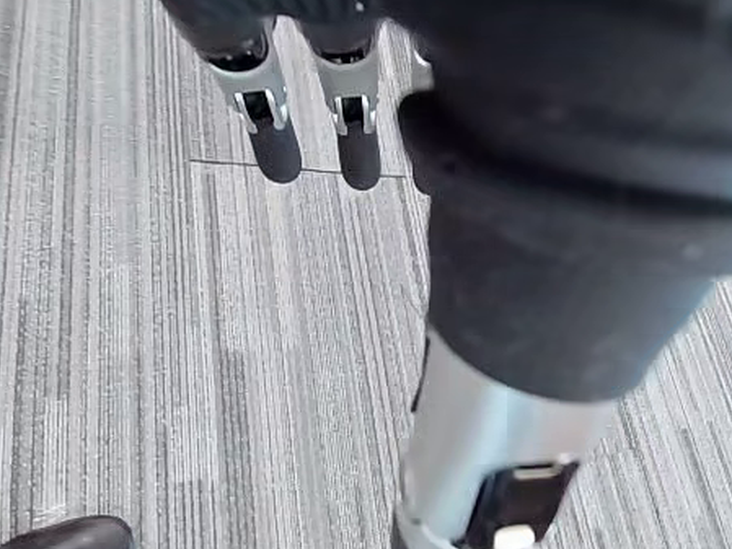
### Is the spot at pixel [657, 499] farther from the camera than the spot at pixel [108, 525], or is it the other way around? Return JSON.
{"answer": "spot at pixel [657, 499]"}

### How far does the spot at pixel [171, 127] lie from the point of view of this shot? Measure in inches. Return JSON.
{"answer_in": 26.4}

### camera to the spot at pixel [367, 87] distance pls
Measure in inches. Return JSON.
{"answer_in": 5.1}

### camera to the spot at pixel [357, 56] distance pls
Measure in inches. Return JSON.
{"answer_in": 4.6}

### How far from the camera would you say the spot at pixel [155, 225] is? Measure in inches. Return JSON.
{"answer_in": 24.5}

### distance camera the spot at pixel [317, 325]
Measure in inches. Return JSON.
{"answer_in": 25.4}

